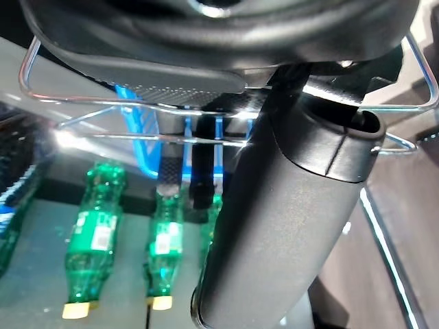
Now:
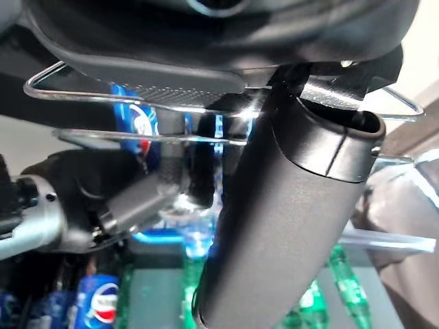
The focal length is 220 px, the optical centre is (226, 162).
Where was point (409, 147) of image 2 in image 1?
hidden
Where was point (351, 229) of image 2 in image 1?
hidden
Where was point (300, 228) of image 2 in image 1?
moved
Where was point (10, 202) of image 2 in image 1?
out of view
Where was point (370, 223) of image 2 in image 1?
hidden
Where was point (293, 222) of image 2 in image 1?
moved
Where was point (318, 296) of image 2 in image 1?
hidden
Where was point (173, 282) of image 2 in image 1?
hidden
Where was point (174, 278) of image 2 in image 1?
hidden
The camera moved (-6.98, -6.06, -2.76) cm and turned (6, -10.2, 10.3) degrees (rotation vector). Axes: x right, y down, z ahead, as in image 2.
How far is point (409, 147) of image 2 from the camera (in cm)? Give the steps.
In image 1: hidden, so can't triangulate
Depth by eye ~ 96.0 cm
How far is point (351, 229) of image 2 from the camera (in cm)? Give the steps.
In image 1: hidden, so can't triangulate
Depth by eye ~ 64.4 cm
